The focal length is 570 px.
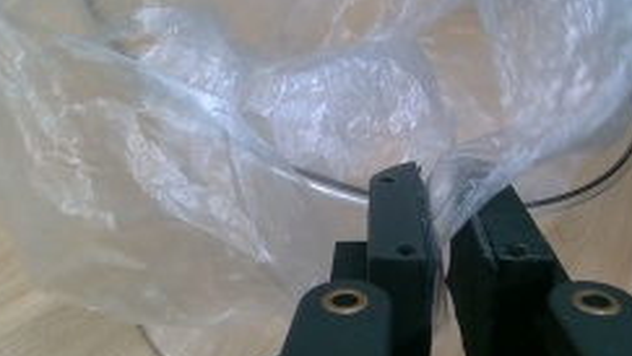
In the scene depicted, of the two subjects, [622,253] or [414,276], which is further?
[622,253]

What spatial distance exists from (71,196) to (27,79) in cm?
4.7

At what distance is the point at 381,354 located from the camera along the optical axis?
0.061 metres

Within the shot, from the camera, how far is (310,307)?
7.2 centimetres

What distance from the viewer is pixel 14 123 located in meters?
0.210

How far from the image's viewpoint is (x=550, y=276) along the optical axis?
74mm

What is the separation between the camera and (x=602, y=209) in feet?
1.169

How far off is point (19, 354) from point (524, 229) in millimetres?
212

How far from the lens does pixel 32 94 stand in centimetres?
21.0

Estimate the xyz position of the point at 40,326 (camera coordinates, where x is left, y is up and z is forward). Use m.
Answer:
(0.107, -0.059, 0.236)

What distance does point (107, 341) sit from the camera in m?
0.238

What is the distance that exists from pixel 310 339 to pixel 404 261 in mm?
19

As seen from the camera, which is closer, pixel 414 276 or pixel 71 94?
pixel 414 276

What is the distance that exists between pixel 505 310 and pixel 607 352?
0.059ft

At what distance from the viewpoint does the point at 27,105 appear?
0.687 ft

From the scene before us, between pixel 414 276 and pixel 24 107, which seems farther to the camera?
pixel 24 107

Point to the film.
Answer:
[224,128]

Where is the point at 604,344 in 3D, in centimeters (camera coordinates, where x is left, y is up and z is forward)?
(-3.2, -1.9, 5.9)
